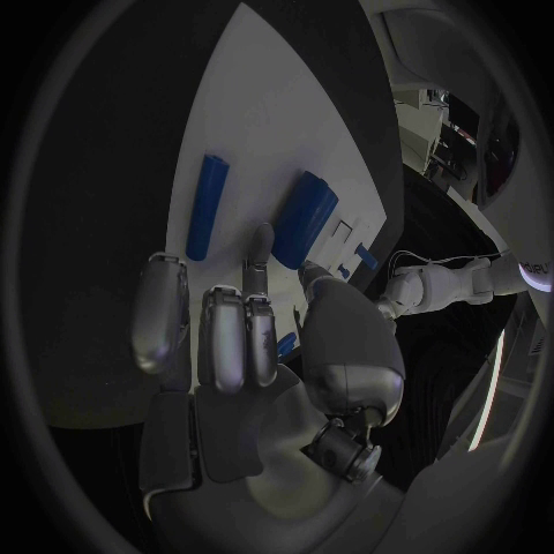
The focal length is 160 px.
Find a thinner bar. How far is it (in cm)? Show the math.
Position in the image: (208, 207)
Endpoints: (192, 260), (217, 157)
Span in the image = √((217 - 192)² + (260 - 157)²) = 106 px
Physical span ≈ 4.9 cm
Depth = focal length × physical span / span in the image = 160 × 4.9 / 106 = 7.4 cm
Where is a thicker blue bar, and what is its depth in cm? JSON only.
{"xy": [304, 218], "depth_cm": 10.7}
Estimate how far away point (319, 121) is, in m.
0.092
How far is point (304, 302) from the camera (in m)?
0.260
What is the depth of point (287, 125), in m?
0.084
